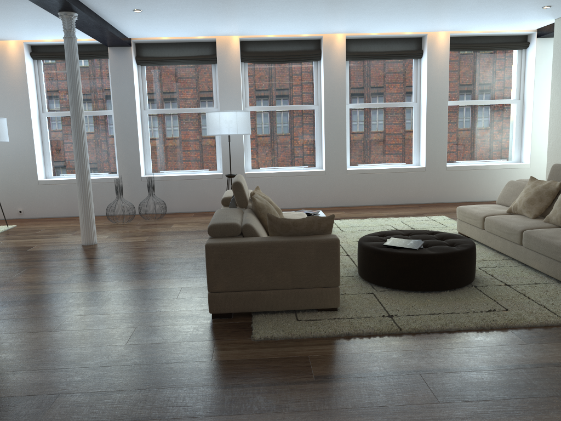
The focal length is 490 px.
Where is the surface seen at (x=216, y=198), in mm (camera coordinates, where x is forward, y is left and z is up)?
(8750, 1150, 212)

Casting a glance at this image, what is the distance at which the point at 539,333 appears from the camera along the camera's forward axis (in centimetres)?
325

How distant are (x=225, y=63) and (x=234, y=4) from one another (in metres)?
2.25

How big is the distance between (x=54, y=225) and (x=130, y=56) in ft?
10.1

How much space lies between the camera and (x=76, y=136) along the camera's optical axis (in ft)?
20.1

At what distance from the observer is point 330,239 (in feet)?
11.8

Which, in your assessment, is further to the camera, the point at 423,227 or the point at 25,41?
the point at 25,41

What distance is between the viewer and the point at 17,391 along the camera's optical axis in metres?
2.70

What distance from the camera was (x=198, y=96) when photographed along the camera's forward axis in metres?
8.81

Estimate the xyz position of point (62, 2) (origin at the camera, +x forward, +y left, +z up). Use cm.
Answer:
(547, 245, 234)

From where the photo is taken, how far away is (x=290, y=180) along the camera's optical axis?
28.7 ft

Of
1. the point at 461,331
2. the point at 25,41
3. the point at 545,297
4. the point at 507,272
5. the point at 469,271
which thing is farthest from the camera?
the point at 25,41

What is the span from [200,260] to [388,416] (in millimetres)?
3399

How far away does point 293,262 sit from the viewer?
361 cm

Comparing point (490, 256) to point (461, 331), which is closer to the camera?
point (461, 331)

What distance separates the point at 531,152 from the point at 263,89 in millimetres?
5057

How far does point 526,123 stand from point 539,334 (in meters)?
6.90

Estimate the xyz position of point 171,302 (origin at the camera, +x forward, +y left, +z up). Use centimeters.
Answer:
(407, 91, -77)

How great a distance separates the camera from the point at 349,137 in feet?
29.6

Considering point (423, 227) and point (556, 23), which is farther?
point (556, 23)

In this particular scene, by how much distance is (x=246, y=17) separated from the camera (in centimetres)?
690

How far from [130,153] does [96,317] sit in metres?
5.25

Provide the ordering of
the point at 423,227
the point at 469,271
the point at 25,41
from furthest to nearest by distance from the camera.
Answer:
the point at 25,41, the point at 423,227, the point at 469,271
